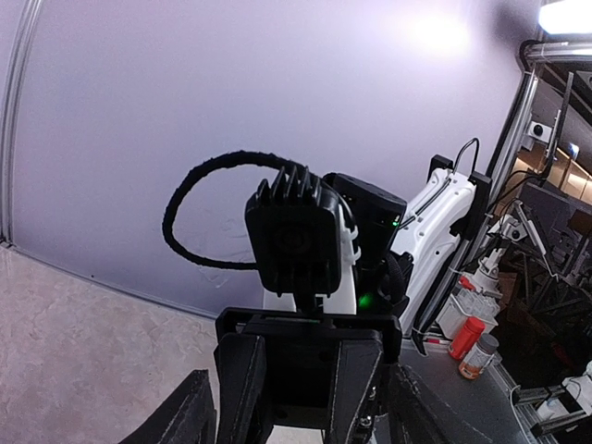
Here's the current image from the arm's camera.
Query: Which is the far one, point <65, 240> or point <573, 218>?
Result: Point <573, 218>.
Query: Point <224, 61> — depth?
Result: Approximately 50.3 centimeters.
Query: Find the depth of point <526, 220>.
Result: Approximately 57.3 centimeters.
